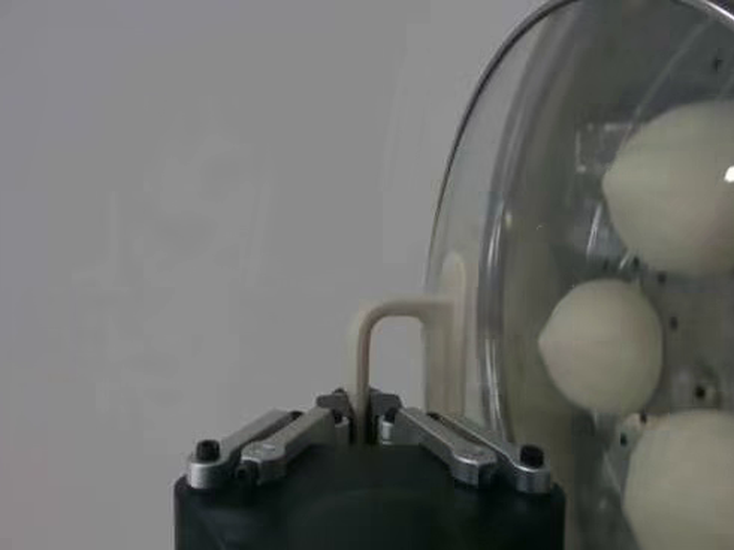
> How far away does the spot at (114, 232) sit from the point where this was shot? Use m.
The depth is 0.532 m.
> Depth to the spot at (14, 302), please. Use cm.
It's roughly 52.3 cm from the lens.
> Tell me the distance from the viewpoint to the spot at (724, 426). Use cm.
Depth: 20.6 cm.
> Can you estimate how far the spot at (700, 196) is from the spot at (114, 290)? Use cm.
approx 53.1 cm
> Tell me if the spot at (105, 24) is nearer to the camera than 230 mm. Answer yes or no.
no
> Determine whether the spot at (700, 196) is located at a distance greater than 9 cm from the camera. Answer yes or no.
yes
